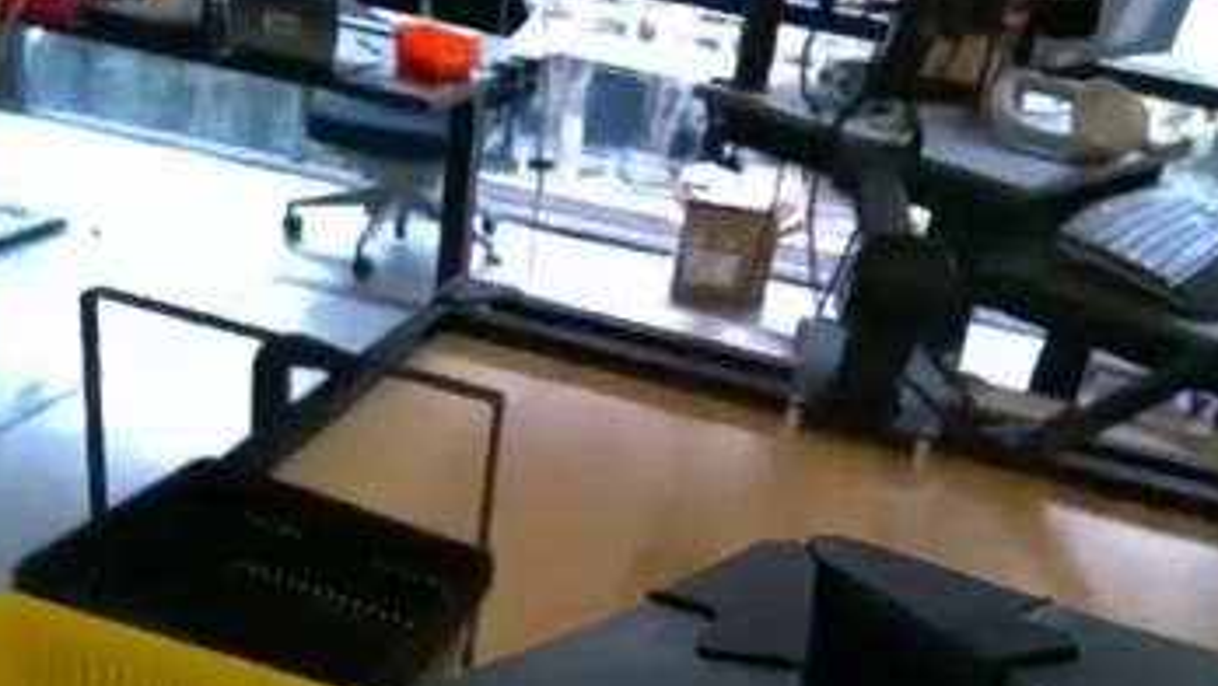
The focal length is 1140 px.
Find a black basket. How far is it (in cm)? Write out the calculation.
Position in the image: (229, 561)
Endpoints: (97, 519), (469, 633)
Size in the image = sqrt((469 - 97)**2 + (633 - 519)**2) = 389 px
Real size ~ 17.8 cm
Distance = focal length * real size / size in the image = 1140 * 17.8 / 389 = 52.2 cm
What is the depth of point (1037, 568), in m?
0.757
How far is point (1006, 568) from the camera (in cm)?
74.9
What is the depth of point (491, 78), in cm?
238.4
